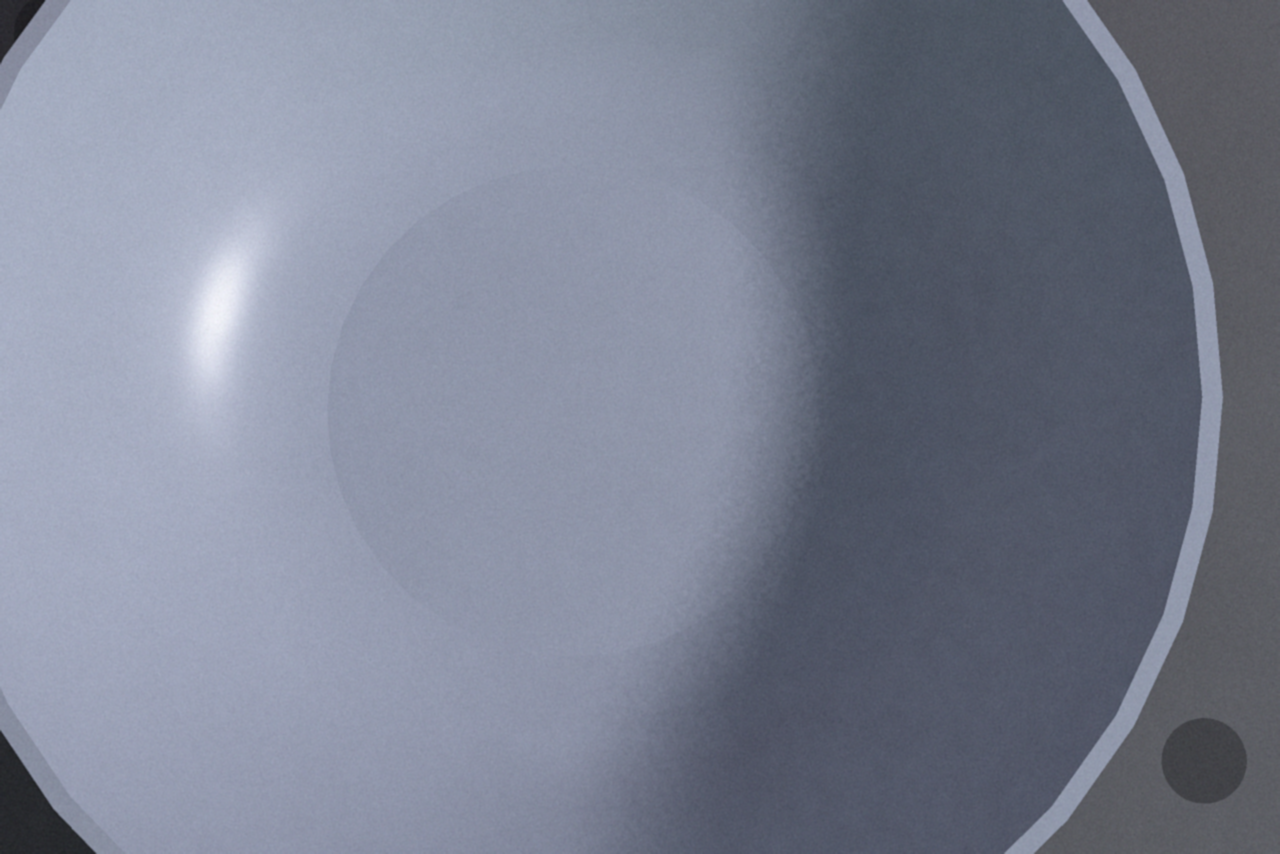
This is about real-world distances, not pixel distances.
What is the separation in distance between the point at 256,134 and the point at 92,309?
0.039 m

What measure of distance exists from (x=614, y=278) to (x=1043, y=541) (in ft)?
0.270

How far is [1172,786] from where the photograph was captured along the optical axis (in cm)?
52.3

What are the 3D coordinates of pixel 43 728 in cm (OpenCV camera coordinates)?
(-8.8, 4.4, 47.4)

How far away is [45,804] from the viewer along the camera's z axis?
0.523 m

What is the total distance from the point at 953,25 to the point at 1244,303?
0.238ft

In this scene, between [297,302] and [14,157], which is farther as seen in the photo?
[297,302]

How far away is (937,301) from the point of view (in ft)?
1.693

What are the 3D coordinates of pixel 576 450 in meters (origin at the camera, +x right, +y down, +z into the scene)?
(-0.010, 0.004, 0.522)

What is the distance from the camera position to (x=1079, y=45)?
0.478 m

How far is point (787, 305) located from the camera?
524 mm

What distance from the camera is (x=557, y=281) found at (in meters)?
0.524

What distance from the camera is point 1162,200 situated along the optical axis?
47.5cm

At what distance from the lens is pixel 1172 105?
529 mm

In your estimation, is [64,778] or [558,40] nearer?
[64,778]

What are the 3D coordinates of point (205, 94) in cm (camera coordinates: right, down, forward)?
(-6.8, -5.2, 50.6)

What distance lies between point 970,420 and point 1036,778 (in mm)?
64

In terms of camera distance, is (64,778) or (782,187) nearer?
(64,778)

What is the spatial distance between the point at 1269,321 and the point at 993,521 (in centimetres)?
6.1

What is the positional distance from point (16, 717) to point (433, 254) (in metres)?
0.106

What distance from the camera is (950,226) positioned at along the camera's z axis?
512 millimetres
